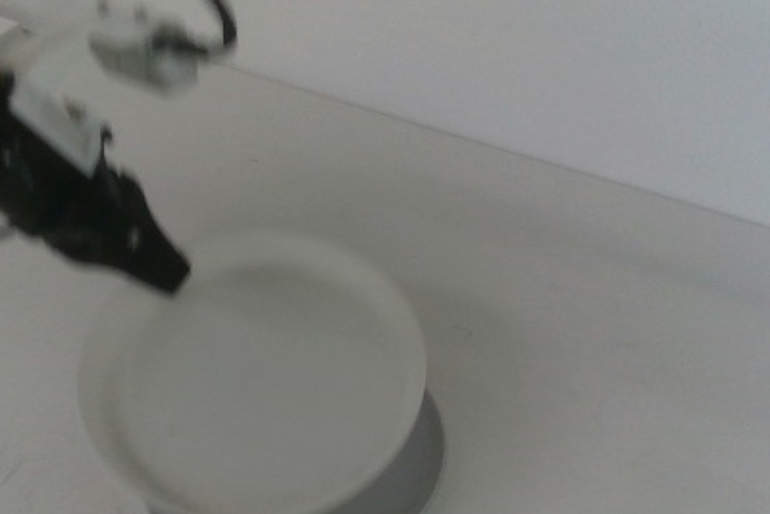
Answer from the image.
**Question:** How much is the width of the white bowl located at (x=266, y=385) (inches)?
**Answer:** roughly 7.4 in

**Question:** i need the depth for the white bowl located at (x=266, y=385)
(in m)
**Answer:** Somewhere near 0.492 m.

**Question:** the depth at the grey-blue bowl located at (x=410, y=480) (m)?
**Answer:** I'd estimate 0.516 m.

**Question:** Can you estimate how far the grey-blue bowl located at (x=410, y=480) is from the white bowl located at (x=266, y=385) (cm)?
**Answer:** Looks like 10.4 cm.

